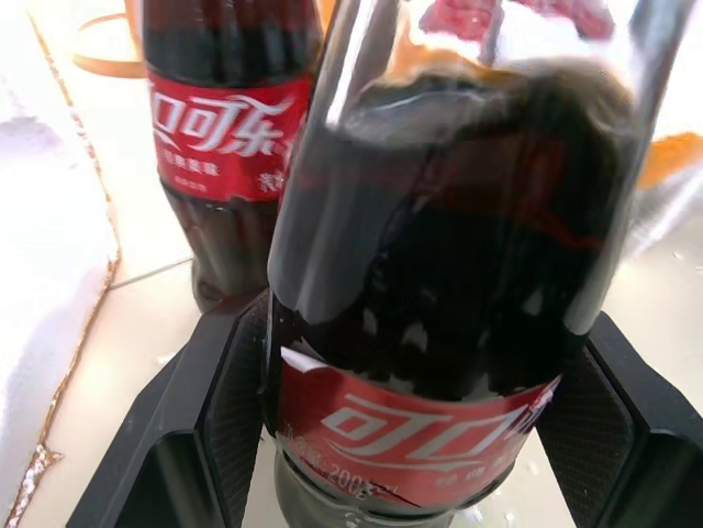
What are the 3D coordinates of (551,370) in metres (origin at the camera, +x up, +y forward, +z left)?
(-0.016, 0.064, -0.030)

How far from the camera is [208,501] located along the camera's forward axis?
0.206 ft

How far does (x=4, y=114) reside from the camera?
5.53 inches

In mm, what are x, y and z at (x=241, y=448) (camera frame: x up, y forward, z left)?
(-30, 70, 18)

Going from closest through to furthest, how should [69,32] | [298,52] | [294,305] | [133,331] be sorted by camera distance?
1. [294,305]
2. [298,52]
3. [133,331]
4. [69,32]

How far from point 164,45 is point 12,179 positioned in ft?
0.260

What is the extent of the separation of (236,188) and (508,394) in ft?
0.322

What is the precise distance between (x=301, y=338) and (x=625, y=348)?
52mm

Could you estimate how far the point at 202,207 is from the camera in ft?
0.453

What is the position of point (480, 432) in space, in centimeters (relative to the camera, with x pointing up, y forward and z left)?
(-2.5, 6.3, -1.9)

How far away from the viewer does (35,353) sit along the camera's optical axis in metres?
0.164

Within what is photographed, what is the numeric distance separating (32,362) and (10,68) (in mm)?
104

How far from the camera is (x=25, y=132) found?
0.149 meters

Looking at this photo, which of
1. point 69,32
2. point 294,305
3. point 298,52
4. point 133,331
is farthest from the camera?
point 69,32

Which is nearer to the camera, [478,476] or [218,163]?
[478,476]

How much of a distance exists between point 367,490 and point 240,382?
27mm

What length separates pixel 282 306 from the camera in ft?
0.211

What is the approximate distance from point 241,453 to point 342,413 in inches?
0.79

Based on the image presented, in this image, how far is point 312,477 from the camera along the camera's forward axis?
0.075m

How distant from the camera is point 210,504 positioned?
2.49 inches

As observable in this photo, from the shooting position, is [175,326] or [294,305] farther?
[175,326]

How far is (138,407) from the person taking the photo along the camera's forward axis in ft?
0.202

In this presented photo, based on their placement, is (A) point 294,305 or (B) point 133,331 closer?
(A) point 294,305
